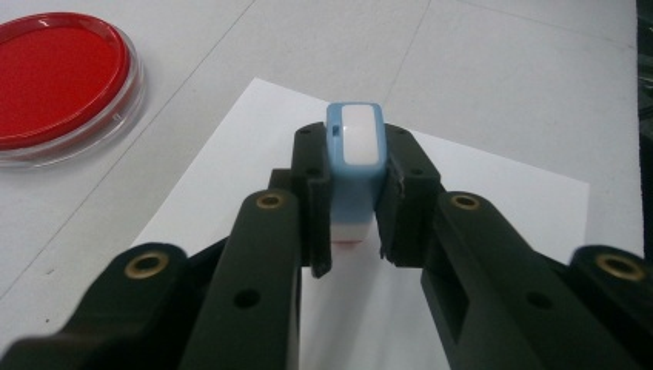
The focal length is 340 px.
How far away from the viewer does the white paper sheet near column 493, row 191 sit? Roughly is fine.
13cm
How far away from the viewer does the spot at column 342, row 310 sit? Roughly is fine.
11cm
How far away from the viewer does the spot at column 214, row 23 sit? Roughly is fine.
18cm
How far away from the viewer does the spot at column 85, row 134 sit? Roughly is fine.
13cm
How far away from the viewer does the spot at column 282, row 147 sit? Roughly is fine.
14cm
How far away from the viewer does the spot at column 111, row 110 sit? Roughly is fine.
14cm
